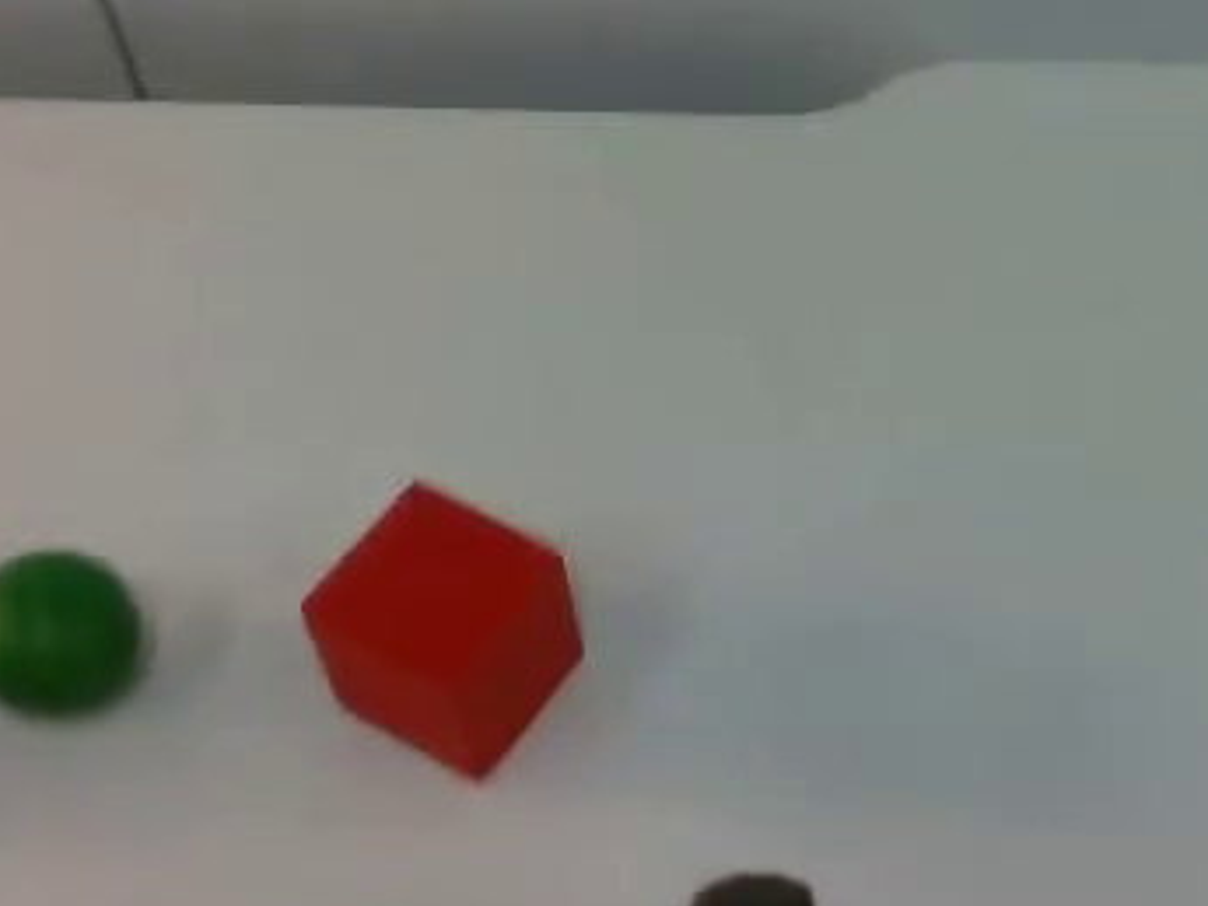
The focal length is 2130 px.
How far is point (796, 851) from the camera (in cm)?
54.1
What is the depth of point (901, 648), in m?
0.58
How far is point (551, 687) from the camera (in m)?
0.57
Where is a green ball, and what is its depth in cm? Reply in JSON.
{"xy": [50, 631], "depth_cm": 54.7}
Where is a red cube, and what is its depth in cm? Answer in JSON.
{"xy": [446, 634], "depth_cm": 52.9}
